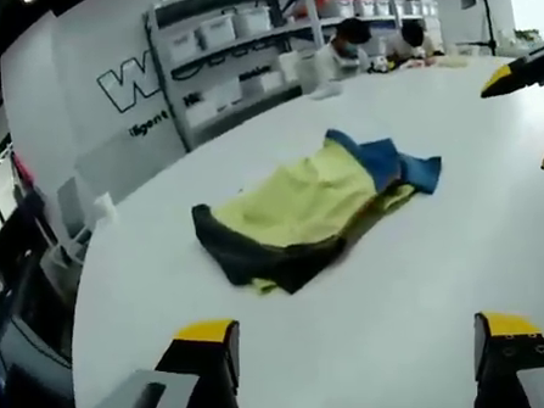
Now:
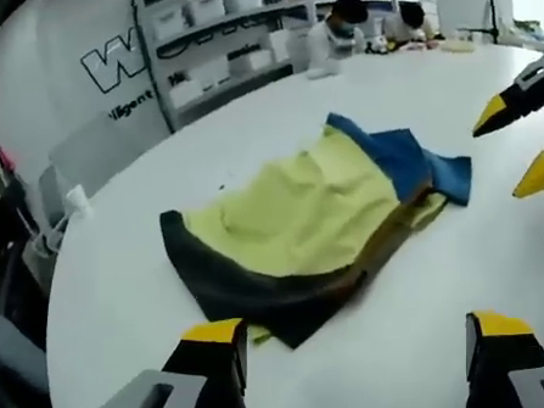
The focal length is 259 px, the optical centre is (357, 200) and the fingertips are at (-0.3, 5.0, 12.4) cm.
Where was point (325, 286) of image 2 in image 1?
[313, 247]
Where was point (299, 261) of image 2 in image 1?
[299, 235]
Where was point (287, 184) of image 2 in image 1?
[293, 182]
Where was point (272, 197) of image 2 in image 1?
[280, 192]
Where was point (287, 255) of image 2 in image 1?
[290, 231]
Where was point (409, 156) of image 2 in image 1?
[386, 159]
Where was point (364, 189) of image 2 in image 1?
[350, 184]
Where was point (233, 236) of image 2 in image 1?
[250, 222]
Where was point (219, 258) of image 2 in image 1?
[240, 236]
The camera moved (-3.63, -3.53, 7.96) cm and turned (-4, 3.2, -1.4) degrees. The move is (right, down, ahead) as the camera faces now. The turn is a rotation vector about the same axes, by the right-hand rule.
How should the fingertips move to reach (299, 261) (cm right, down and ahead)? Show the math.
Match in image 1: (299, 235)
Lens distortion: small
Without the rotation = (299, 235) rotated by (4, -3.2, 1.4) degrees = (283, 215)
Shift in y = 215 - 261 = -46 px
Pixels from centre = 215 - 200 = 15 px
Depth = (focal length · move down - pixels from centre · move ahead) / shift = (259 · (-3.53) - 15 · 7.96) / (-46) = (-914.27 - 119.4) / (-46) = -1033.67 / (-46) = 22.5 cm
Right of the camera ≈ -5.1 cm
Down from the camera ≈ 5.5 cm
From the fingertips = (right, down, depth) - fingertips = (-5.1, 5.5, 22.5) - (-0.3, 5.0, 12.4) = (-4.8, 0.5, 10.1) cm
Would closing now pinch that exact spot? no
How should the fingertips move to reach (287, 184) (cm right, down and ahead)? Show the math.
Match in image 1: (293, 182)
Lens distortion: small
Without the rotation = (293, 182) rotated by (4, -3.2, 1.4) degrees = (278, 162)
Shift in y = 162 - 184 = -22 px
Pixels from centre = 162 - 200 = -38 px
Depth = (focal length · move down - pixels from centre · move ahead) / shift = (259 · (-3.53) - (-38) · 7.96) / (-22) = (-914.27 - (-302.48)) / (-22) = -611.79 / (-22) = 27.8 cm
Right of the camera = (x - centre x) · depth / focal length = (287 - 357) · 27.8 / 259 = -7.5 cm
Down from the camera = (y - centre y) · depth / focal length = (184 - 200) · 27.8 / 259 = -1.7 cm
From the fingertips = (right, down, depth) - fingertips = (-7.5, -1.7, 27.8) - (-0.3, 5.0, 12.4) = (-7.2, -6.7, 15.4) cm
Would closing now pinch that exact spot? no
